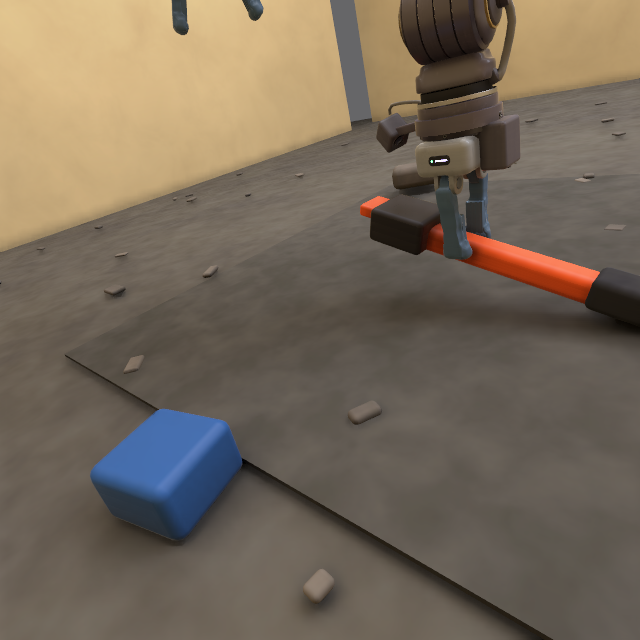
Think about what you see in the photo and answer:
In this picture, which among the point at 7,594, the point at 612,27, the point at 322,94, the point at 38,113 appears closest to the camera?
the point at 7,594

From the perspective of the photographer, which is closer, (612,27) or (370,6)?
(612,27)

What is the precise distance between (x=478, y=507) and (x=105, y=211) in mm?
1652

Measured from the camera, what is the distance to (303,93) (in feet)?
7.095

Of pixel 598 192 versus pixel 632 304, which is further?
pixel 598 192

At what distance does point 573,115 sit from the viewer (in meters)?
1.334

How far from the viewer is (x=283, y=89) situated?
2070 mm

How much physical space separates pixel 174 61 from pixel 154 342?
1561 millimetres

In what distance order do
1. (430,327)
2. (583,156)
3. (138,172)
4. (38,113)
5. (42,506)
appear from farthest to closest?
(138,172) → (38,113) → (583,156) → (430,327) → (42,506)

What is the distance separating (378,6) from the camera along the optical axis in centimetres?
229.1

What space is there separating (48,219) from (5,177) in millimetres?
161

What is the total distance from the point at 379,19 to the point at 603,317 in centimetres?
249.1

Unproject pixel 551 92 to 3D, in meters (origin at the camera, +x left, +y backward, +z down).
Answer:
(-1.026, -1.980, -1.008)

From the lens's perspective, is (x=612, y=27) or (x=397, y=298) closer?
(x=397, y=298)

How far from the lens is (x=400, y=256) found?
0.598m

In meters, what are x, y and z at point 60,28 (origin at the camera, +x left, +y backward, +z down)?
(0.809, -1.394, -0.909)

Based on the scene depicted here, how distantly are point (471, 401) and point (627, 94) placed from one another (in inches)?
65.64

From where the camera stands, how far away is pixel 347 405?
1.129 ft

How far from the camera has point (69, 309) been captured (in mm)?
728

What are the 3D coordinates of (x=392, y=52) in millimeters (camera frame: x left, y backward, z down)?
(-382, -2355, -1410)

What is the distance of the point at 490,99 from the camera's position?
13.49 inches

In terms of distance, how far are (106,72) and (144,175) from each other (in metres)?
0.342

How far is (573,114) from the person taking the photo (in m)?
1.350
